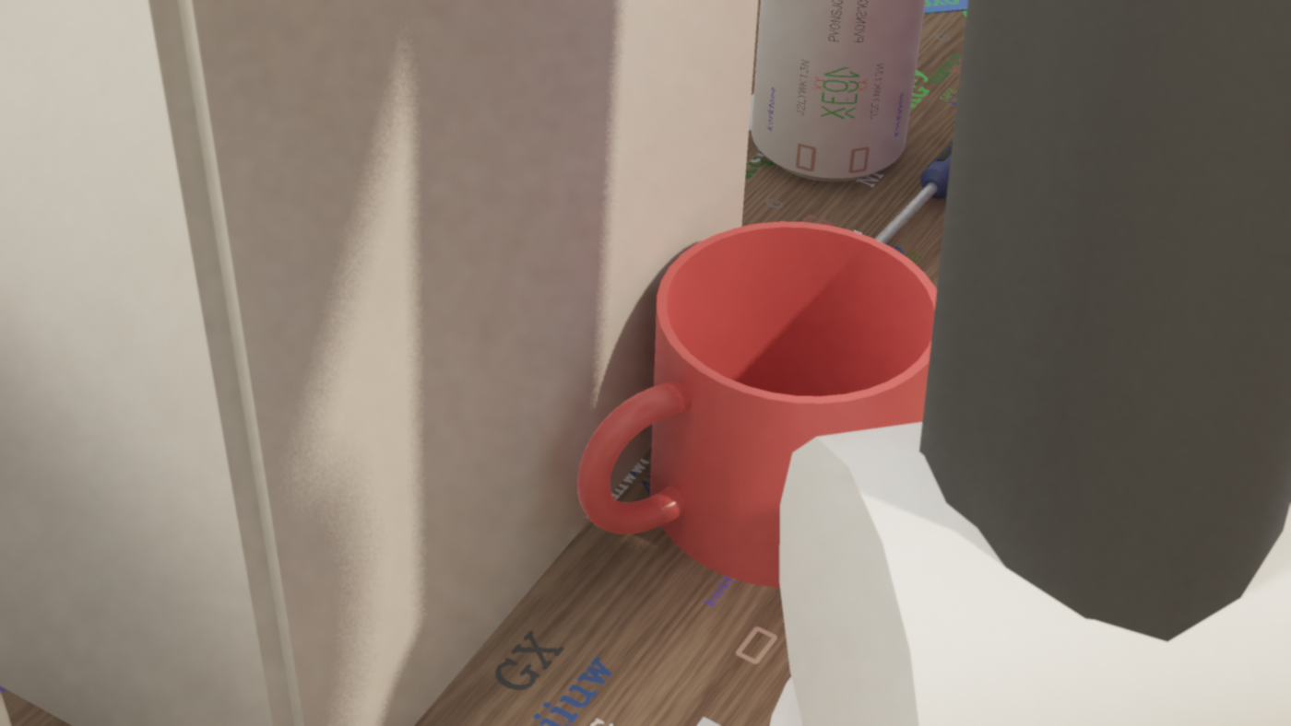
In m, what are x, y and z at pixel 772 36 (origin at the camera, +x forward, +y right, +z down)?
(0.724, 0.050, -0.129)

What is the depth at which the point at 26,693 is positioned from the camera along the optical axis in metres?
0.540

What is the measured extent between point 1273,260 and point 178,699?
30.4cm

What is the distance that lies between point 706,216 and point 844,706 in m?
0.208

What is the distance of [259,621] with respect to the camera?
0.447m

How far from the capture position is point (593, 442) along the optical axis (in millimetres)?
546

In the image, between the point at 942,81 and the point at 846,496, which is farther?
the point at 942,81

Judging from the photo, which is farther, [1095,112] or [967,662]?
[967,662]

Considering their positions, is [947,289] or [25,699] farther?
[25,699]

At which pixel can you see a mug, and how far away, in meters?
[770,339], 0.629 meters

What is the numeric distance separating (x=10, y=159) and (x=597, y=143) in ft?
0.572

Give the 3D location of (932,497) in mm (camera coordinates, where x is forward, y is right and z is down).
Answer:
(407, 64, 30)

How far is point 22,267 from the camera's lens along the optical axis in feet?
1.338

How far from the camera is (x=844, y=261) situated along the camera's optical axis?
1.975ft

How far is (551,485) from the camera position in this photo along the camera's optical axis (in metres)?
0.568

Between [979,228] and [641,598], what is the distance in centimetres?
24.7

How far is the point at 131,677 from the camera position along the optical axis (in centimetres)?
49.8

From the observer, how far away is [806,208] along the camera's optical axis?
0.742m
